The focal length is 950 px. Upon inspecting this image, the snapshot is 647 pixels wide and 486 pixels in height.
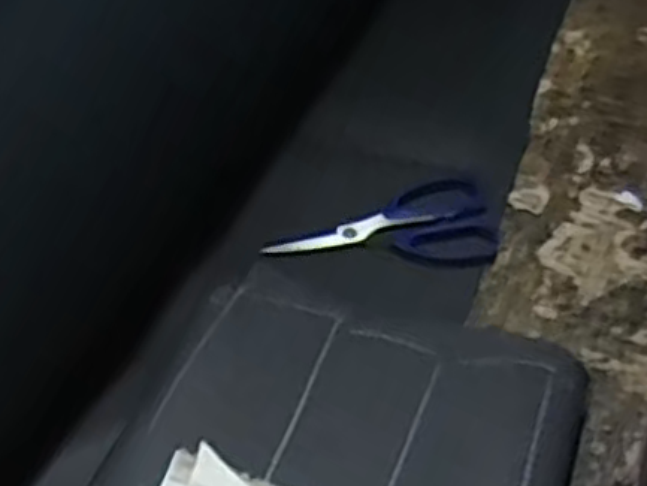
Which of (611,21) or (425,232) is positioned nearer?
(425,232)

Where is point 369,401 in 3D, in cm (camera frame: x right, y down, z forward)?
(3.0, 10.3, 61.5)

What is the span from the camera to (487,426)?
0.58 m

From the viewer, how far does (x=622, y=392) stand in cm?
64.8

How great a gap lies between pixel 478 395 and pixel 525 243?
6.97 inches

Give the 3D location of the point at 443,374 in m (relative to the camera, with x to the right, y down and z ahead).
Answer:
(0.076, 0.084, 0.612)

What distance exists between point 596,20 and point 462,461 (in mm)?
506

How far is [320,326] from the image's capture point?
0.64 meters

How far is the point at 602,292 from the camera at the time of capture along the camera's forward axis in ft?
2.33

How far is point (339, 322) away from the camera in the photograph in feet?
2.12

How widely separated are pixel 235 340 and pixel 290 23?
3.212 ft

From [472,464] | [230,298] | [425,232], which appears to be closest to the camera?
[472,464]

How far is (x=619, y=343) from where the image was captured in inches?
26.69

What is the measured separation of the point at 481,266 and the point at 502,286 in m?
0.02

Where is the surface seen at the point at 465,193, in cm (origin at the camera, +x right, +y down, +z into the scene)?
(11.0, -3.8, 75.6)

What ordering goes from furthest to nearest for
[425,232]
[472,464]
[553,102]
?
1. [553,102]
2. [425,232]
3. [472,464]

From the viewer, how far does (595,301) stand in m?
0.70

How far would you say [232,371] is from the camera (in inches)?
24.12

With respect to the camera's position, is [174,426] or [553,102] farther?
[553,102]

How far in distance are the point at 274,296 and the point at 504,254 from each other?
7.41 inches

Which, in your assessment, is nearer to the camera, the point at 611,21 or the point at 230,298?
the point at 230,298

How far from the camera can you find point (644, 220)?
752 millimetres

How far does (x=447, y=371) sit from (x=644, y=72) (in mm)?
393
